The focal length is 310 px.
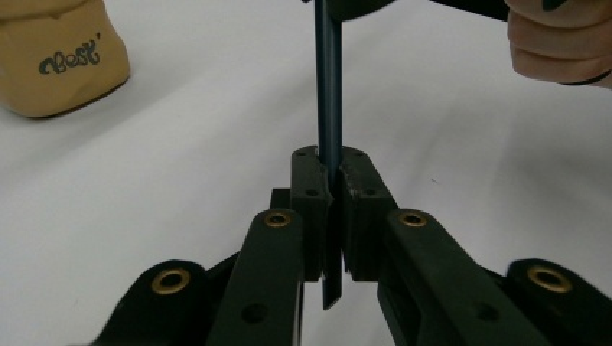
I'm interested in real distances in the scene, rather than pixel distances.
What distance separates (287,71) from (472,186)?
16.0cm

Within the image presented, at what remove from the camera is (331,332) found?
129 millimetres

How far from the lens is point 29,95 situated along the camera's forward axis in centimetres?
17.8

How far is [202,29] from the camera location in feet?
0.937

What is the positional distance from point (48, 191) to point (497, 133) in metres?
0.282

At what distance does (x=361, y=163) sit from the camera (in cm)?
9.5

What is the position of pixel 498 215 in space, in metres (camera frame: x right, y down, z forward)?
(0.109, 0.024, 0.176)

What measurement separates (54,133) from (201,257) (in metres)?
0.129

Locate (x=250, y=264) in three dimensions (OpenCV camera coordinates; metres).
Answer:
(-0.010, 0.017, 0.059)

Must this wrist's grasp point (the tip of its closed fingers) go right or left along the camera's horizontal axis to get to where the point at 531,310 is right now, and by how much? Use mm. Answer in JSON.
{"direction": "right", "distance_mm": 30}

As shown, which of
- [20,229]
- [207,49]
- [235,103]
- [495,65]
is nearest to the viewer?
[20,229]

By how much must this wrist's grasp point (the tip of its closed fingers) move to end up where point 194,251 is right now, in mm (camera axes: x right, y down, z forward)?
(-63, 35, 35)

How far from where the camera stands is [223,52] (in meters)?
0.263

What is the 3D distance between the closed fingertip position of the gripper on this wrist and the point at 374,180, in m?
0.027

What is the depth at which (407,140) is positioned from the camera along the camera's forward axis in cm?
21.1

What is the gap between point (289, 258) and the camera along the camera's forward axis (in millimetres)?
61

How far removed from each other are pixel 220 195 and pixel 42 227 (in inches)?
3.28

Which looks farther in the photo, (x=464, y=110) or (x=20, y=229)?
(x=464, y=110)

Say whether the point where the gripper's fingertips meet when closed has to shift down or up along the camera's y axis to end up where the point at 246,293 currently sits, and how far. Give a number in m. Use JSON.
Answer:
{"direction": "down", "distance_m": 0.018}

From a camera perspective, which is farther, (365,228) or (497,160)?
(497,160)

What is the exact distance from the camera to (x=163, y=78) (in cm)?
23.2

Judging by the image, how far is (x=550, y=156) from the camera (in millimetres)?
213

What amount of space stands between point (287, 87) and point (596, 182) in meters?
0.217

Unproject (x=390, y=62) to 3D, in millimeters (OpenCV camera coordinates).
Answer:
(75, -98, 277)

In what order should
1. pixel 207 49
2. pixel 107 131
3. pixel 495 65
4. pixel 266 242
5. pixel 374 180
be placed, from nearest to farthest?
1. pixel 266 242
2. pixel 374 180
3. pixel 107 131
4. pixel 207 49
5. pixel 495 65

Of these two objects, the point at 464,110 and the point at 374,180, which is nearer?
the point at 374,180
